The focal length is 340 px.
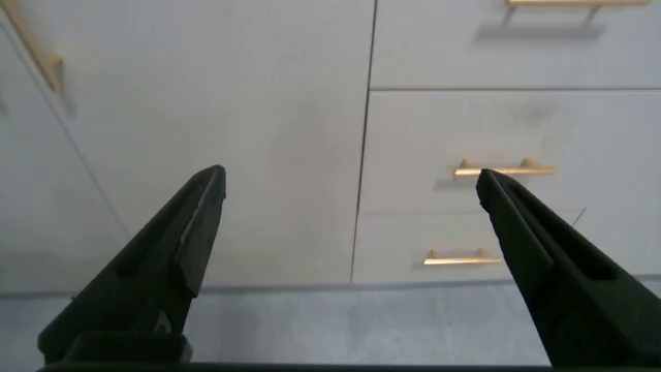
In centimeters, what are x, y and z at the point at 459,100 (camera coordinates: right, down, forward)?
(18.0, -11.7, 47.0)

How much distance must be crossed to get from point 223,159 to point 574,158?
591mm

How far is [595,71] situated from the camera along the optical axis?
1.507ft

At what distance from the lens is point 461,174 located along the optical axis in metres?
0.575

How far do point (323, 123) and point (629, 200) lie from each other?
0.667 metres

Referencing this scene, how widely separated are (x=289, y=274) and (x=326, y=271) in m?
0.087

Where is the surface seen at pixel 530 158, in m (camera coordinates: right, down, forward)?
(0.342, -0.045, 0.573)

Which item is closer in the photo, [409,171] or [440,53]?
[440,53]

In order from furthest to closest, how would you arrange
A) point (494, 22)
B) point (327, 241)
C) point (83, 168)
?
point (327, 241), point (83, 168), point (494, 22)

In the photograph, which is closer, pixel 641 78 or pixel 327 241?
pixel 641 78

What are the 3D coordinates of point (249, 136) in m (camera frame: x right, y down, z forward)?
(-0.118, -0.070, 0.496)

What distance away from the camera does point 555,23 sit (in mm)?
403

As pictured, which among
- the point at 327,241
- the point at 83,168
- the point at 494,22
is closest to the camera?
the point at 494,22

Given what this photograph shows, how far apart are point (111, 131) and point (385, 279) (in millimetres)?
642

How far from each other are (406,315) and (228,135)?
548 millimetres

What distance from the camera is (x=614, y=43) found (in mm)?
433

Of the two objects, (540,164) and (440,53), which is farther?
(540,164)

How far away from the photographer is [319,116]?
0.471 meters

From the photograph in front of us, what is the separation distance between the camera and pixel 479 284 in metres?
0.807

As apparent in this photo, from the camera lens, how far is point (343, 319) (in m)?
0.734

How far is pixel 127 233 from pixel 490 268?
801 millimetres

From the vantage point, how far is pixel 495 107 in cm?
48.6

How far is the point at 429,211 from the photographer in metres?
0.674
